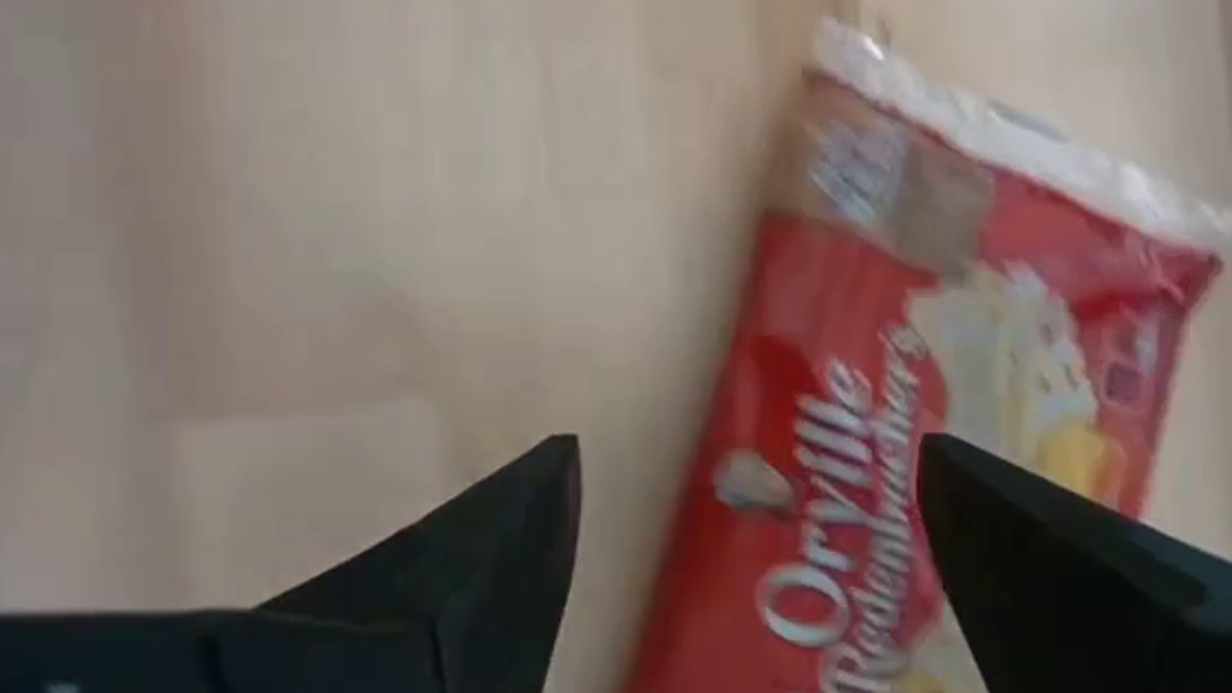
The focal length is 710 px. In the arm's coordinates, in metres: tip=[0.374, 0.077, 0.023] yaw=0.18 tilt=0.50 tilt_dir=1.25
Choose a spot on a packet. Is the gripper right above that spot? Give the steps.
Packet: pixel (983, 274)
Where the gripper would land: (702, 442)
Error right in the image ≈ 0.059 m
Error up in the image ≈ 0.035 m
Image right, in the arm's axes = (cos(yaw), sin(yaw)) = (cos(0.18), sin(0.18)) = (0.984, 0.179)
Image up, in the arm's axes = (-sin(yaw), cos(yaw)) = (-0.179, 0.984)
Move = error right * image right + error up * image up = 0.059 * (0.984, 0.179) + 0.035 * (-0.179, 0.984) = (0.052, 0.045) m
Target = tip + move = (0.374, 0.077) + (0.052, 0.045) = (0.426, 0.122) m
Length of the move = sqrt(0.052^2 + 0.045^2) = 0.069 m
Lined up (within 0.02 m)? 0.069 >= 0.02, so no
